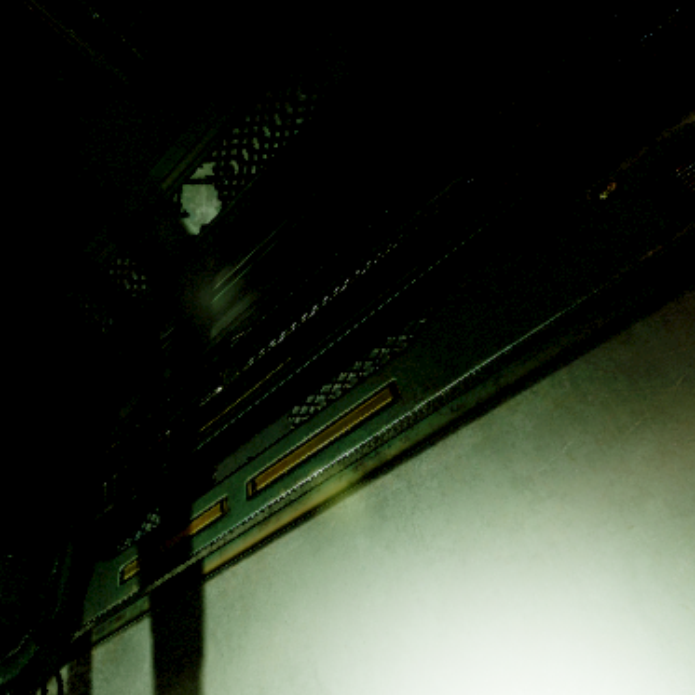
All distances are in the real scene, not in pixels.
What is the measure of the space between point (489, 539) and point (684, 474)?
428 millimetres

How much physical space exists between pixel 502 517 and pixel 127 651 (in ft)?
5.03

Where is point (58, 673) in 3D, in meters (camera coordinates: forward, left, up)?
(2.24, 1.20, -1.36)

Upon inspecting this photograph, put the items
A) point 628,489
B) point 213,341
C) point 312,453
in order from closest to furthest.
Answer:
point 628,489 < point 312,453 < point 213,341

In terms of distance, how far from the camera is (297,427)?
199cm

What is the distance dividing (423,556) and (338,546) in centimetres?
29

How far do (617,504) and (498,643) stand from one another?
0.39 m

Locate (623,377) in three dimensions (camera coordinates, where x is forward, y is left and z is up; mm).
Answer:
(1426, -617, -80)

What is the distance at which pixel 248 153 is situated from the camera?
9.49 ft

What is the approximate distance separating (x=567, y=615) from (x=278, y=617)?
0.84 metres

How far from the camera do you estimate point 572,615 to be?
1226 mm

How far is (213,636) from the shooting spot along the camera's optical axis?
71.7 inches

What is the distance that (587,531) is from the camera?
130 cm

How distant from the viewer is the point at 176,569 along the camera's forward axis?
206 cm

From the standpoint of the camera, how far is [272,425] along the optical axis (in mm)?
2256

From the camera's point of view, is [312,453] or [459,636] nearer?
[459,636]

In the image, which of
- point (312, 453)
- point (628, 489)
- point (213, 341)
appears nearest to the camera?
point (628, 489)

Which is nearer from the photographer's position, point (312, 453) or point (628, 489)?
point (628, 489)

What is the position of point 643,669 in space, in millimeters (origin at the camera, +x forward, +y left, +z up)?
(1107, -545, -604)

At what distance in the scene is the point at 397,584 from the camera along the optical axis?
4.95ft

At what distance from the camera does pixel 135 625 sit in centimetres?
210

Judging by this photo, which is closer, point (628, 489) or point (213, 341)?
point (628, 489)

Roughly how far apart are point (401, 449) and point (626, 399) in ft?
1.95
